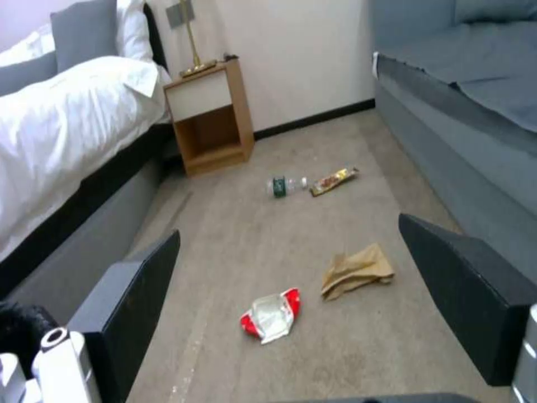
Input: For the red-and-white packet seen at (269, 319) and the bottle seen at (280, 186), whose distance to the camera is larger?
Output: the bottle
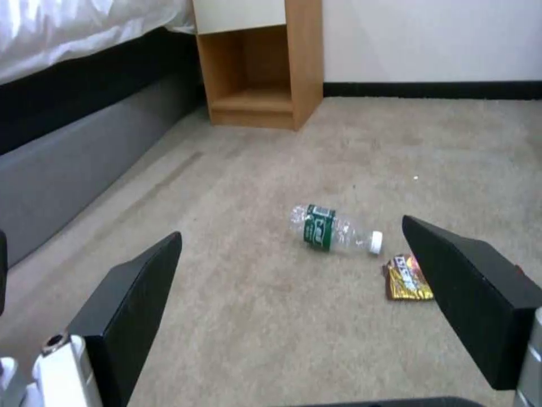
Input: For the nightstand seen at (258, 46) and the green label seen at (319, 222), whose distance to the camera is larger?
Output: the nightstand
